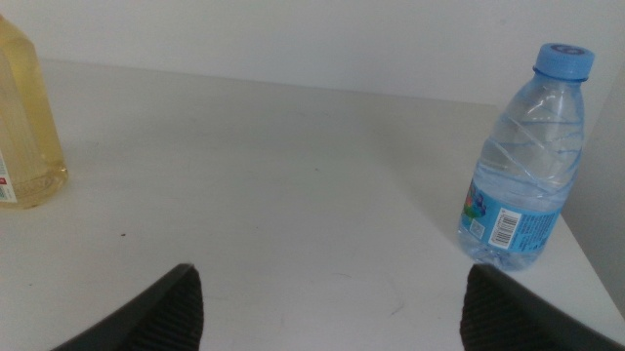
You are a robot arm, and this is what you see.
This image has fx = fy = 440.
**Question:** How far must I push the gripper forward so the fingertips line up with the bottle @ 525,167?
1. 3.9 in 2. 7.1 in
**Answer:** 2.

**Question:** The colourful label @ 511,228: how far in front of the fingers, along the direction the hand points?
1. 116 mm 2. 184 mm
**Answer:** 2.

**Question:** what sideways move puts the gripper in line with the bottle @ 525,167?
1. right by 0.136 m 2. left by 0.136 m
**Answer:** 1.

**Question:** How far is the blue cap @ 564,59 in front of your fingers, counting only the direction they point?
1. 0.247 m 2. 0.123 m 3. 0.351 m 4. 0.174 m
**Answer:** 4.

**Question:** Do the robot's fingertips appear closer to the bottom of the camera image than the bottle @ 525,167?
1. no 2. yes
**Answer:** 2.

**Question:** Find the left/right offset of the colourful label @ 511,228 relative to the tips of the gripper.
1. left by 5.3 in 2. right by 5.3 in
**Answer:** 2.

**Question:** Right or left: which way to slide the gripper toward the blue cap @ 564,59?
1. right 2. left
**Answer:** 1.

